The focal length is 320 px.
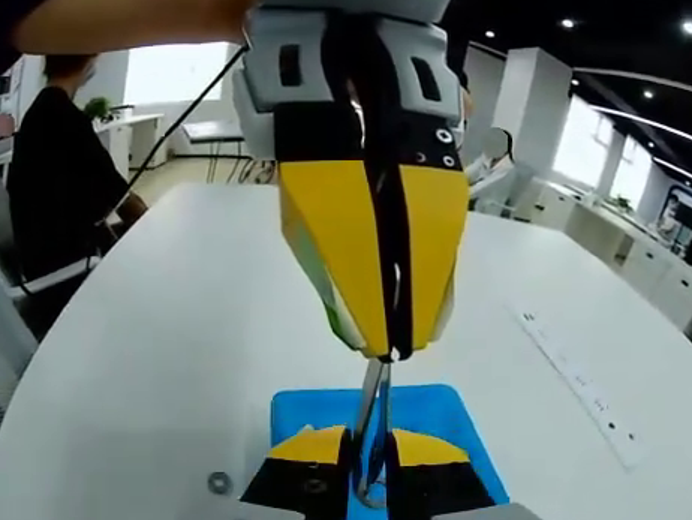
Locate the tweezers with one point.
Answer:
[372, 415]

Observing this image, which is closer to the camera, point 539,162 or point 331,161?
point 331,161

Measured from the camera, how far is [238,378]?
0.776 feet

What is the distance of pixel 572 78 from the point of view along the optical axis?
331.0cm

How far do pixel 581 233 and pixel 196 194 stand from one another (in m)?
3.11

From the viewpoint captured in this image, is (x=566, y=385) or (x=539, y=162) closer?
(x=566, y=385)

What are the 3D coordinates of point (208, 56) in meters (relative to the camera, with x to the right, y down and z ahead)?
(-1.950, -2.868, 3.459)

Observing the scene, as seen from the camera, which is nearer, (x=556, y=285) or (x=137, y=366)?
(x=137, y=366)

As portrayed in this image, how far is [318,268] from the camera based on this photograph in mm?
74

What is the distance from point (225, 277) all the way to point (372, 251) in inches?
12.88

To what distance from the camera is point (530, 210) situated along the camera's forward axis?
327.8 centimetres

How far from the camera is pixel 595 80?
2.93 metres

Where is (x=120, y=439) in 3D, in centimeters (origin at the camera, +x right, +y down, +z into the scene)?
(-16.6, 12.1, 15.6)

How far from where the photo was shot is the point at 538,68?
2954 mm

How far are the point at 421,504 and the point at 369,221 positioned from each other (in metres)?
0.07

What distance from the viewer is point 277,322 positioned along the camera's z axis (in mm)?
308

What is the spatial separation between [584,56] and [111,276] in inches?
187.87

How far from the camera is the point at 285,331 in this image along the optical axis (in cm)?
29.8
